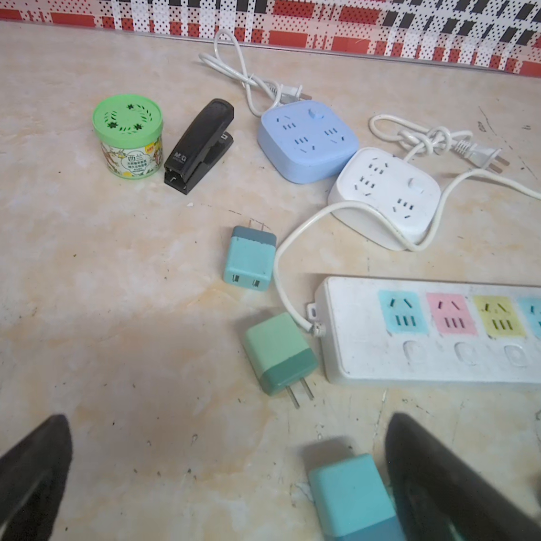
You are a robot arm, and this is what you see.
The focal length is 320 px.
Q: I want a half-size crop that includes the long white power strip. Which half do I discard, left or right?
A: left
Q: Viewing the camera frame correctly, on which side of the gripper is the long white power strip, right or left?
A: right
Q: In a NumPy image array indexed as img[row, col] with row 0 at the top, is the row index of the green jar larger than that of the plug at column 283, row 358?
A: no
Q: Hit the green jar from its right side, as seen in the image: would it move toward the picture's middle?
A: no
Q: If a person described the green jar as being to the left of the plug here, did they get it right?
A: yes
Q: If the image is covered over from the top downward, is the black stapler hidden before the plug?
A: yes
